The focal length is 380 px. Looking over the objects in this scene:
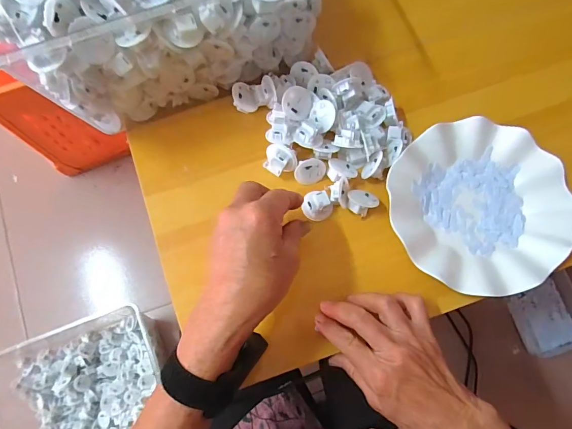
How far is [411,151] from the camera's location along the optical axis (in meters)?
0.394

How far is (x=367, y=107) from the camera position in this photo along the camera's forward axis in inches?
16.06

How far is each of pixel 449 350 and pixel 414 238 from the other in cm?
58.7

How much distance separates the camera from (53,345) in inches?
30.56

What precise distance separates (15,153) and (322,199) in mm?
951

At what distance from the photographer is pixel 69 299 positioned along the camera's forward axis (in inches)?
39.10

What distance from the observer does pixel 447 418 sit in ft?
0.925

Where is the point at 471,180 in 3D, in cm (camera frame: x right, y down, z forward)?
(20.2, -3.5, 40.0)

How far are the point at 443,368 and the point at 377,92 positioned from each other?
0.295m

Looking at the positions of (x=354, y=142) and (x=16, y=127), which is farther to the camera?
(x=16, y=127)

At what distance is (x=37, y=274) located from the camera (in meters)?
0.953

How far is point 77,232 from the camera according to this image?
1005mm

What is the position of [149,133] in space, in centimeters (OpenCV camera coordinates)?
(-14.9, -8.7, 43.7)

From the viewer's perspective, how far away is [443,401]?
11.30 inches

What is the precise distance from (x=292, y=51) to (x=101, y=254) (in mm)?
844

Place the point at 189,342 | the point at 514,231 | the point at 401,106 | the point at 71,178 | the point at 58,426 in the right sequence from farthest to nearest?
the point at 71,178
the point at 58,426
the point at 401,106
the point at 514,231
the point at 189,342

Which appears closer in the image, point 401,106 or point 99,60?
point 99,60

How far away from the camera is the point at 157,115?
17.34 inches

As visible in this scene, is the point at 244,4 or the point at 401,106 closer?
the point at 244,4

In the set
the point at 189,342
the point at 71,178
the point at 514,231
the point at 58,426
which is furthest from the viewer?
the point at 71,178

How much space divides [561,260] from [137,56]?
0.438 meters

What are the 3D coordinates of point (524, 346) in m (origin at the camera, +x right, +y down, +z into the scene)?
(0.556, 0.308, 0.815)

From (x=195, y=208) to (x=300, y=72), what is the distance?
0.616ft
